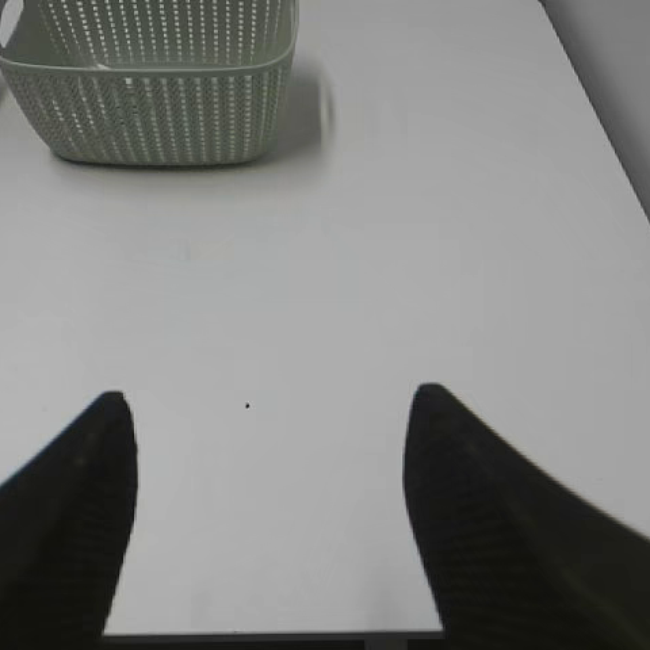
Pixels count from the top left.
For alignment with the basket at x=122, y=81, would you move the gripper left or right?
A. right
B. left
B

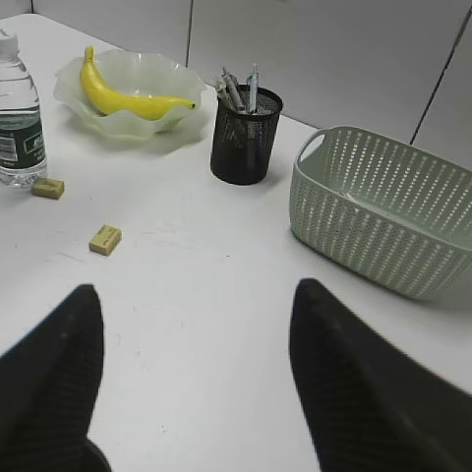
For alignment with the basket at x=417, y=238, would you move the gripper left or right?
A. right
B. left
A

